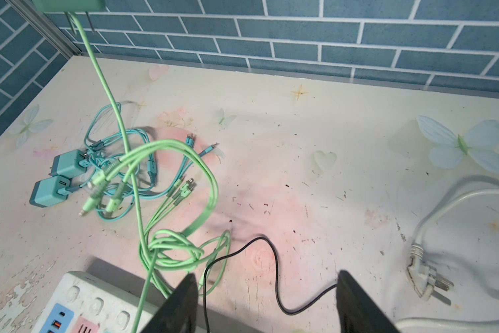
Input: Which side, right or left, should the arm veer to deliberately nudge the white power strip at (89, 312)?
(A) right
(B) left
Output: B
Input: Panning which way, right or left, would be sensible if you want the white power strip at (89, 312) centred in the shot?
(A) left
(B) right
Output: A
